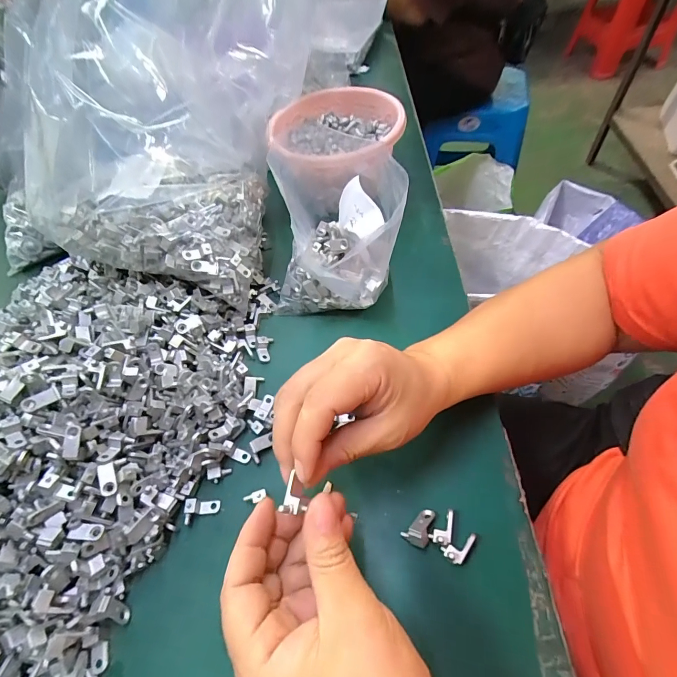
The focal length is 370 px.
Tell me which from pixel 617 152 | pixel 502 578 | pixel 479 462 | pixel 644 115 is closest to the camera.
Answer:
pixel 502 578

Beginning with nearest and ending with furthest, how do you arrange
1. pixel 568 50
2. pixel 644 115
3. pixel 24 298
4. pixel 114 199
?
pixel 114 199, pixel 24 298, pixel 644 115, pixel 568 50

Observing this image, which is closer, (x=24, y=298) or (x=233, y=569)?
(x=233, y=569)

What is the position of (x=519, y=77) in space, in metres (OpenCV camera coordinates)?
(0.413, -0.596, 0.851)

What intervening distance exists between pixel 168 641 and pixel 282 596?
0.371 feet

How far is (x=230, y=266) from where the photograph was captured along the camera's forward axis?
1.096 ft

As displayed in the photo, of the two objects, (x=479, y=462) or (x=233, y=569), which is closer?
(x=233, y=569)

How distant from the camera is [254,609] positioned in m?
0.161

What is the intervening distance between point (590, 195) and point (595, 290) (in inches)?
19.92

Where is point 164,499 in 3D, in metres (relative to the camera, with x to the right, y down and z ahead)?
(-0.125, 0.115, 0.268)

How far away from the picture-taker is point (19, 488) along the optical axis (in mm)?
245

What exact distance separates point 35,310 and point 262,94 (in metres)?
0.261

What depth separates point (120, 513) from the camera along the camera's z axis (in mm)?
255

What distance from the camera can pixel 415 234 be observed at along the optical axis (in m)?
0.407

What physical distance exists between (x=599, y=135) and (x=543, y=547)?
1.399 m

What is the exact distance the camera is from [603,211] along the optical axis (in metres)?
0.646

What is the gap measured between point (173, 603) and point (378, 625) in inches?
6.62

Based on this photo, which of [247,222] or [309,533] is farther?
[247,222]

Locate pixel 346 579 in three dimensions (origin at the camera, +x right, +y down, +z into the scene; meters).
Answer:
(0.003, 0.105, 0.163)

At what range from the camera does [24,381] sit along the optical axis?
0.860 ft

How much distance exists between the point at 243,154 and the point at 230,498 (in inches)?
12.41

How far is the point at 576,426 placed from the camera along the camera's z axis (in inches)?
15.87

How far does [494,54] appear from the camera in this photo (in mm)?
746
